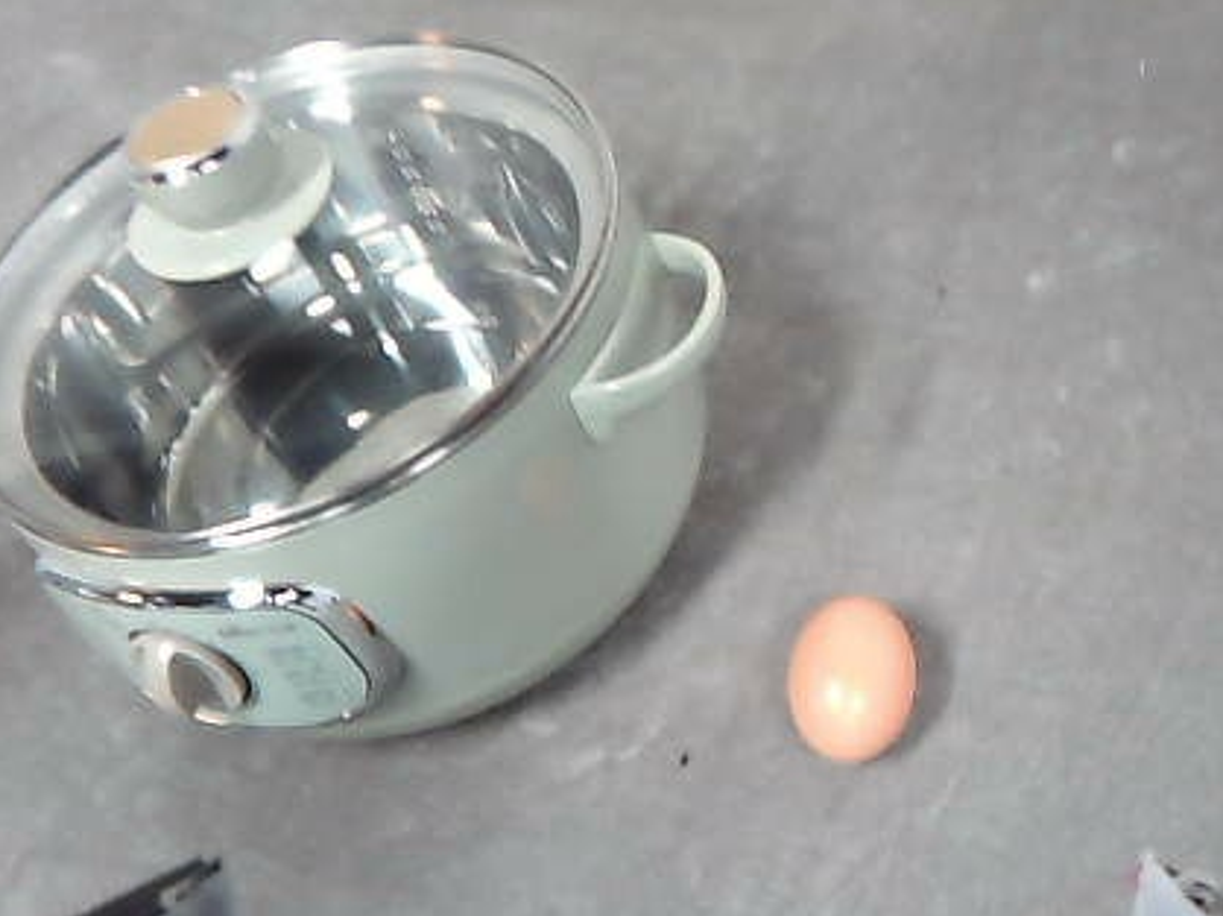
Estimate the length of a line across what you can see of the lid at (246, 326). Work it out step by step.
Real size ≈ 22.8 cm
Edges: (16, 515), (548, 79)
Size in the image = √((548 − 16)² + (515 − 79)²) = 688 px
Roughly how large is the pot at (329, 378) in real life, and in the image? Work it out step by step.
Real size ≈ 23.3 cm
Edges: (76, 628), (613, 166)
Size in the image = √((613 − 76)² + (628 − 166)²) = 708 px
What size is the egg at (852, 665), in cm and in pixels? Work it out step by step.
Real size ≈ 5.4 cm
Edges: (852, 598), (852, 762)
Size in the image = 762 − 598 = 164 px
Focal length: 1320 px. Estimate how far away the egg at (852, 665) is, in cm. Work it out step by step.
Distance from the camera = focal length × real size ÷ size in the image = 1320 × 5.4 ÷ 164 = 43.5 cm
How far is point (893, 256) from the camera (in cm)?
56.7
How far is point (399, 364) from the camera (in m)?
0.546
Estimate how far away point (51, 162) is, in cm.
76.0
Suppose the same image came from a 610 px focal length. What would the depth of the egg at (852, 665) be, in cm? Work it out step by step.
Distance from the camera = focal length × real size ÷ size in the image = 610 × 5.4 ÷ 164 = 20.1 cm
